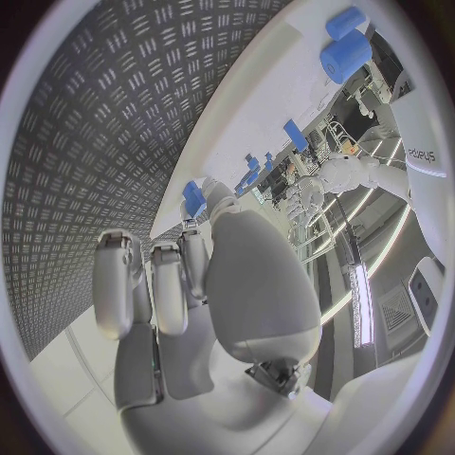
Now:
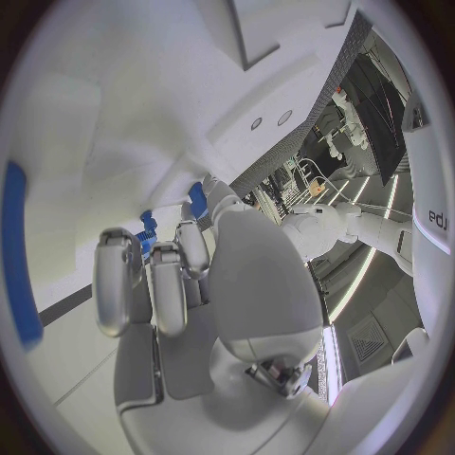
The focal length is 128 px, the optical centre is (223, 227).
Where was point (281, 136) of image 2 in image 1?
[318, 113]
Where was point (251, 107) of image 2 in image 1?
[311, 109]
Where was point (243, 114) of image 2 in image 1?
[308, 112]
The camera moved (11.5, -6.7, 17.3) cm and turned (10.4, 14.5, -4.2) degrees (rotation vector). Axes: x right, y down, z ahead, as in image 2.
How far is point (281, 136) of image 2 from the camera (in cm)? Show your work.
Match in image 1: (318, 113)
Lens distortion: too large to triangulate
Estimated depth: about 17.6 cm
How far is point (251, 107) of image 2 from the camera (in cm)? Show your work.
Match in image 1: (311, 109)
Lens distortion: too large to triangulate
Estimated depth: about 8.2 cm
